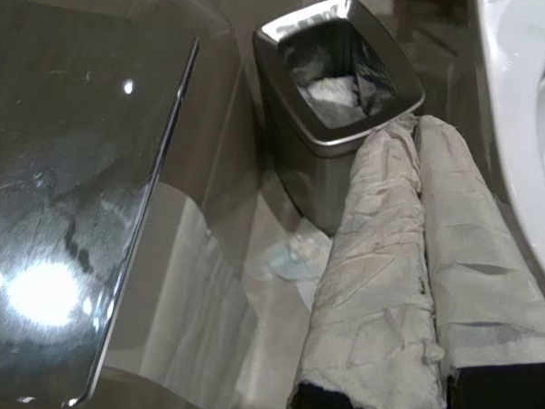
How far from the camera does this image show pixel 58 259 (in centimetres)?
22.8

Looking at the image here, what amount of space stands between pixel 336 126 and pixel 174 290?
0.433m

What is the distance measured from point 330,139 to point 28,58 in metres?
0.489

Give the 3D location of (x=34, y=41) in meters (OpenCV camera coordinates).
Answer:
(-0.104, -0.072, 0.271)

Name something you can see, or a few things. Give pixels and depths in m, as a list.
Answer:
- steel bin [336, 78]: 0.904 m

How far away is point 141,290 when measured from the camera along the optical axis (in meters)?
0.329

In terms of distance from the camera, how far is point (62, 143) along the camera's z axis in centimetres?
24.8

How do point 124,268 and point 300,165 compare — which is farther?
point 300,165

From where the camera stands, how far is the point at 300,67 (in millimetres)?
877

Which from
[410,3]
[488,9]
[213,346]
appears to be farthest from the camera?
[410,3]

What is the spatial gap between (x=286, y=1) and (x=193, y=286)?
0.822 metres

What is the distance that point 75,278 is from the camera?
8.85 inches

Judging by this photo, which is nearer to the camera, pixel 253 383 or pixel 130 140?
pixel 130 140

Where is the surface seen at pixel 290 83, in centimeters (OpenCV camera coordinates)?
(2.5, -15.9, 76.8)

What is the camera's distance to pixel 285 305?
95.1 centimetres

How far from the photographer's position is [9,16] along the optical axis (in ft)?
0.909

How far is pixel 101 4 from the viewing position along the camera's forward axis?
40.8cm

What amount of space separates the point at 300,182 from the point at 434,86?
432 millimetres
